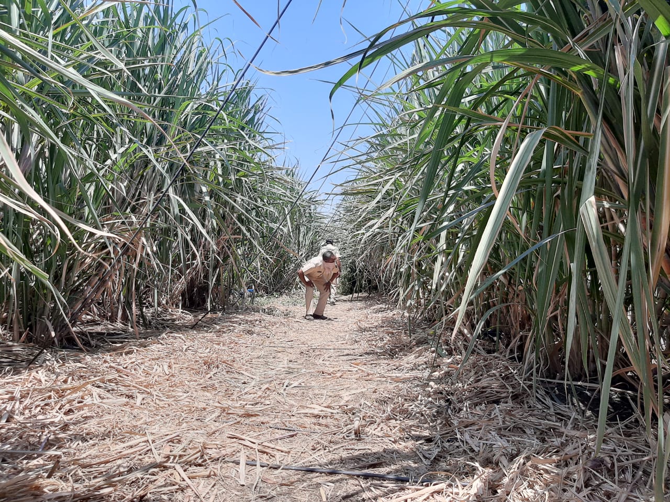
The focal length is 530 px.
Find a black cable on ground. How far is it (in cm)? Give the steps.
Location: (339, 470)
Endpoints: (229, 460), (435, 480)
Size in the image = sqrt((435 - 229)^2 + (480 - 460)^2) = 207 px
Real size ≈ 110.3 cm
Distance from the camera = focal length * real size / size in the image = 530 * 110.3 / 207 = 282.4 cm
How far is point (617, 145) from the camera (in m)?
2.351
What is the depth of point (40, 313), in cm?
401.4
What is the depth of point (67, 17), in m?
4.145
